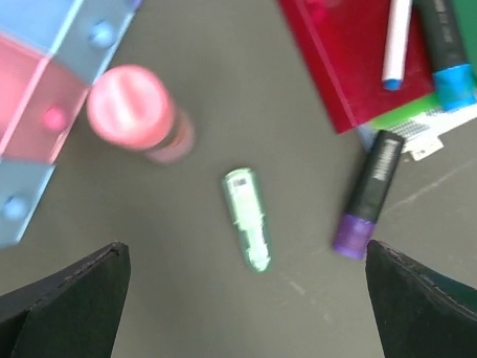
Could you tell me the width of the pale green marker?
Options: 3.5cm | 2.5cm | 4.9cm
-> 2.5cm
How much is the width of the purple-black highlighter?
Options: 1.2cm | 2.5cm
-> 2.5cm
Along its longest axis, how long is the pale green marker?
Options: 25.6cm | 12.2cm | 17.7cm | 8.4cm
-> 8.4cm
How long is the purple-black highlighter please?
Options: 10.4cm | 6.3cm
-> 10.4cm
